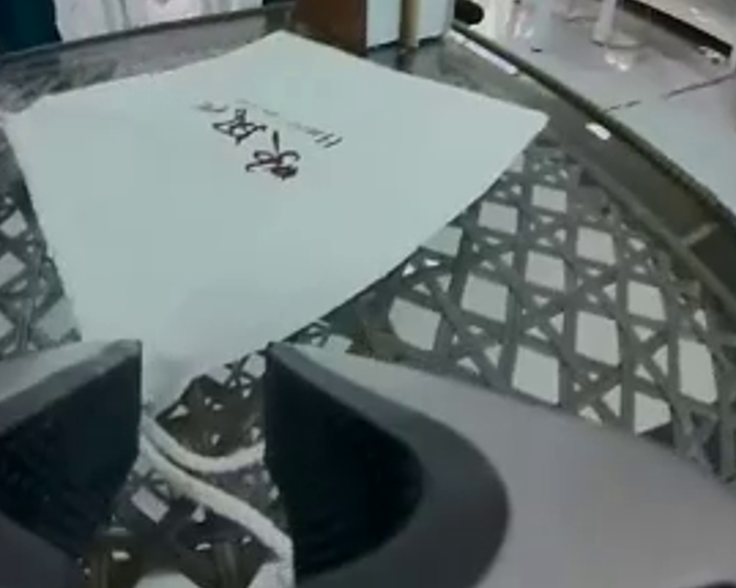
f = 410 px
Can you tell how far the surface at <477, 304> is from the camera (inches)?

Somewhere near 8.7 inches.

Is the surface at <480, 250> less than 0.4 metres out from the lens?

yes

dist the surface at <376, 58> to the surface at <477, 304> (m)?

Approximately 0.261 metres.

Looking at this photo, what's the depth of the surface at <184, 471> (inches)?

Around 6.2 inches.

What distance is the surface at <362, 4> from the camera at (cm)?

That's 32.0 centimetres.

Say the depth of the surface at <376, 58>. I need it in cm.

35.7 centimetres.

